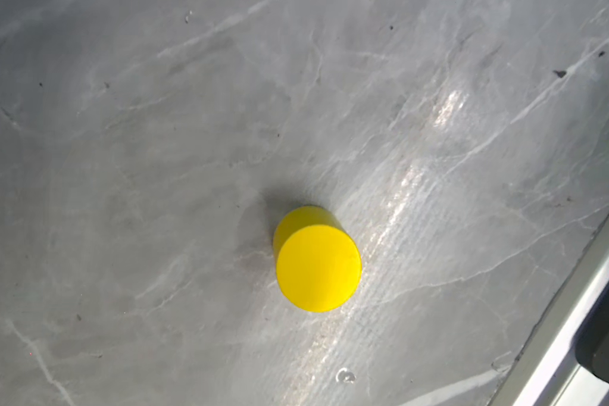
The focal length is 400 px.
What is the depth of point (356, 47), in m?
0.153
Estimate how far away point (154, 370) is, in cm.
17.7
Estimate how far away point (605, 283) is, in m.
0.178
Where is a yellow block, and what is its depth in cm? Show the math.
Location: (316, 252)
Edges: (279, 287), (347, 233)
Apparent span = sqrt((347 - 279)^2 + (287 - 233)^2) = 87 px
True span: about 2.9 cm
Depth = focal length * true span / apparent span = 400 * 2.9 / 87 = 13.3 cm
